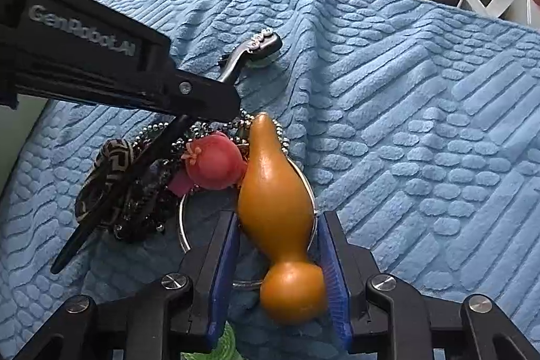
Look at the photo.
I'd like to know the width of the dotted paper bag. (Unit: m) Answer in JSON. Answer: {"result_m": null}
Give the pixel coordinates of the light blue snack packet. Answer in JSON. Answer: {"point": null}
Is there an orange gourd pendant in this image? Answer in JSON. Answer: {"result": true}
